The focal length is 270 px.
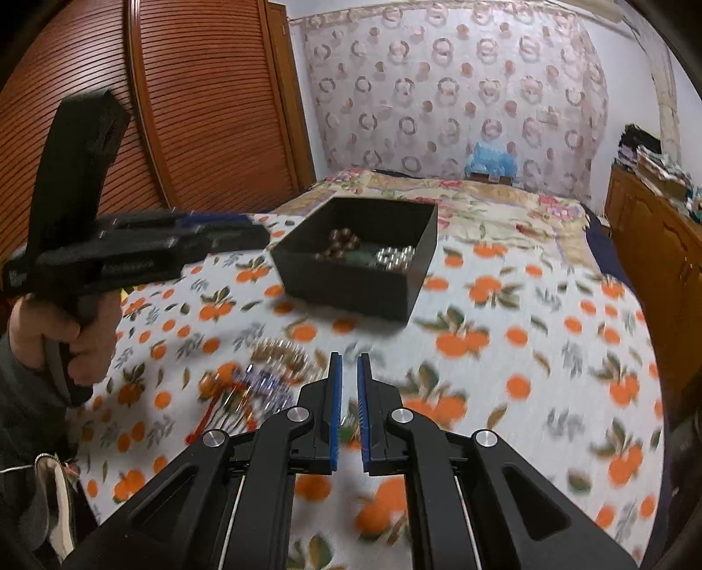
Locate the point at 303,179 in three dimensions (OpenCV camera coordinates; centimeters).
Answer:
(-25.6, -65.0, 139.1)

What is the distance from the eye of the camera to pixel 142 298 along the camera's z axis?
325mm

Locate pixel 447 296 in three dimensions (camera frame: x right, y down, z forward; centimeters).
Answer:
(9.1, 0.1, 24.0)

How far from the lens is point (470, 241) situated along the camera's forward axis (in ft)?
0.98

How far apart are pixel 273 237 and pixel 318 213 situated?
120 millimetres

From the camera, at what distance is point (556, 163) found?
1.31 metres

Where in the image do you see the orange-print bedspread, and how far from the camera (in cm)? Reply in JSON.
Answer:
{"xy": [526, 351], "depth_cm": 17.9}

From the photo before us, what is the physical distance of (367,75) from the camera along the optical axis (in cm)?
154.3

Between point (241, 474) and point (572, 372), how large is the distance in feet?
0.74

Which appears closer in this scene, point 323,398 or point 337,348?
point 323,398

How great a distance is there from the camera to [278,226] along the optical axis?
0.41 metres

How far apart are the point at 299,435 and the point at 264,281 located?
9.74 inches

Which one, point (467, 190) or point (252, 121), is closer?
point (252, 121)

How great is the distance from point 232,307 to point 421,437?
0.840ft

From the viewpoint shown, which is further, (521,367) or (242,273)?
(242,273)

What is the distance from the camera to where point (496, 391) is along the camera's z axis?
0.531 ft

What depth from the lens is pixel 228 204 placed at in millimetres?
1006

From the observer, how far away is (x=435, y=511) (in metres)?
0.04
